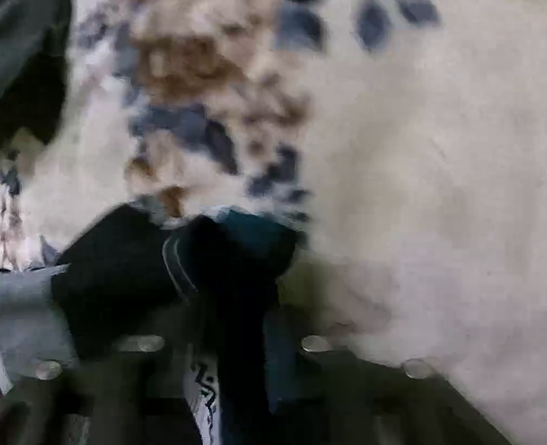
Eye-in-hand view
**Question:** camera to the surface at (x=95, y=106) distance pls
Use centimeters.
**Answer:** 19.5 cm

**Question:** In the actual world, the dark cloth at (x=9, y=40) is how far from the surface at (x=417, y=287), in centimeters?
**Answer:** 37.6 cm

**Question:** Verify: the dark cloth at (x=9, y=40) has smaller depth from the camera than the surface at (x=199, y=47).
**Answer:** No

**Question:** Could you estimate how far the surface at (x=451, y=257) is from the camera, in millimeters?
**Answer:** 112 mm

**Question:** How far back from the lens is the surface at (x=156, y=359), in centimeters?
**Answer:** 8.0 cm

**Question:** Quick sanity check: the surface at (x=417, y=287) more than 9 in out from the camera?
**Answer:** No

